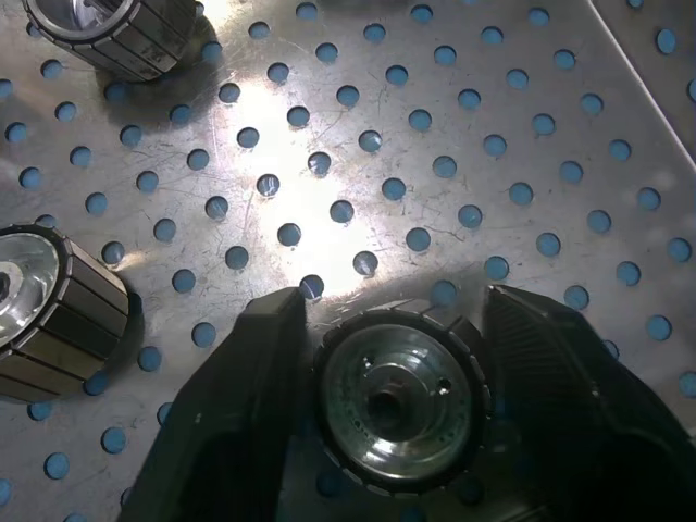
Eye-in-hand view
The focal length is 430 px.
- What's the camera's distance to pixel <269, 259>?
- Around 11.0 cm.
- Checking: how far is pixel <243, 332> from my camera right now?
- Around 8.5 cm.
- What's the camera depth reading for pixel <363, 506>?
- Around 9.6 cm.
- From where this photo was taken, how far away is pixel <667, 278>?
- Around 10.5 cm.
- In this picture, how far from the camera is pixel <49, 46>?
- Around 12.4 cm.
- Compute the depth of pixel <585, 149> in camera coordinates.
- Around 11.1 cm.
